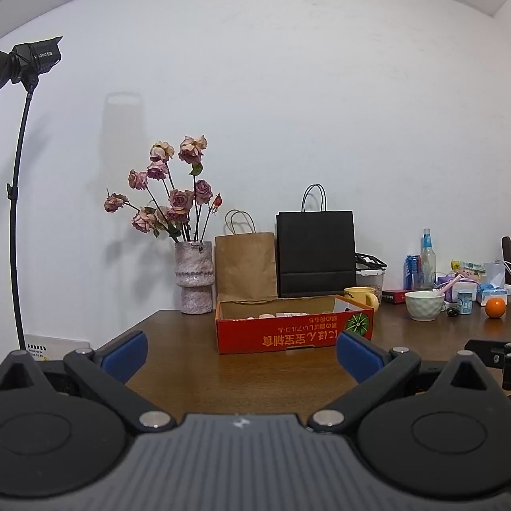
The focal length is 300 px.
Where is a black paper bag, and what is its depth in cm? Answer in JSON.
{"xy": [316, 242], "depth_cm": 92.1}
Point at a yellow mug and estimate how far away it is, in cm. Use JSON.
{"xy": [364, 295], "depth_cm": 78.4}
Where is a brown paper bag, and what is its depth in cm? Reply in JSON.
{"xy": [245, 257], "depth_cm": 98.2}
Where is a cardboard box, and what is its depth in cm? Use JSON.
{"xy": [331, 314], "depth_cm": 55.7}
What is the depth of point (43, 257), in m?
1.083
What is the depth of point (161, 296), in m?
1.063
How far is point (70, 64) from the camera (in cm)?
105.8
